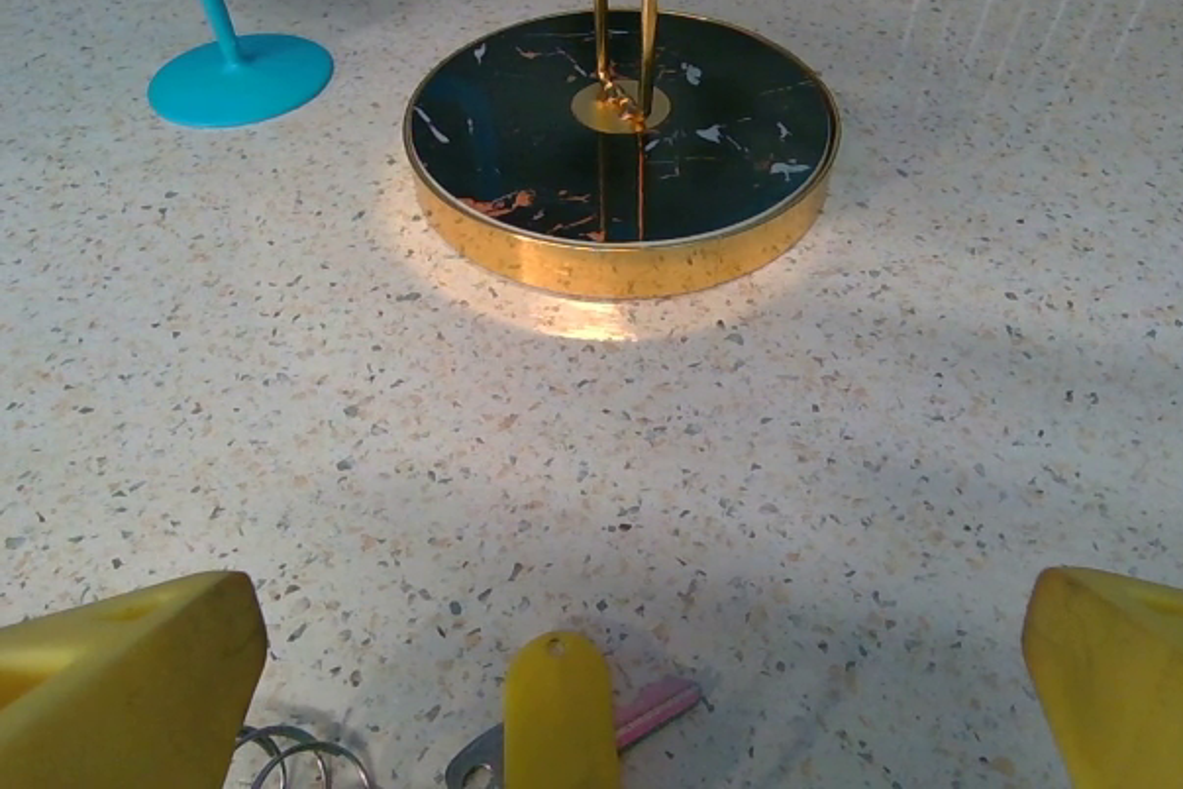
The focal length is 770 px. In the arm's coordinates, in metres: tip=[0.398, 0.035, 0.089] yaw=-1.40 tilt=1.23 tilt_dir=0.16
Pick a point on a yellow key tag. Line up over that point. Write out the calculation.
Yellow key tag: at (560, 715)
Spot straight below the gripper: (632, 784)
Offset right in the image ≈ -0.014 m
Offset up in the image ≈ 0.012 m
Image right, in the arm's axes = (cos(yaw), sin(yaw)) = (cos(-1.40), sin(-1.40)) = (0.170, -0.985)
Image up, in the arm's axes = (-sin(yaw), cos(yaw)) = (0.985, 0.170)
Move = offset right × image right + offset up × image up = -0.014 × (0.170, -0.985) + 0.012 × (0.985, 0.170) = (0.009, 0.016) m
Target = tip + move = (0.398, 0.035) + (0.009, 0.016) = (0.407, 0.051) m
Distance to move = √(0.009² + 0.016²) = 0.018 m
Lined up to begin with (within 0.02 m)? 0.018 < 0.02, so yes
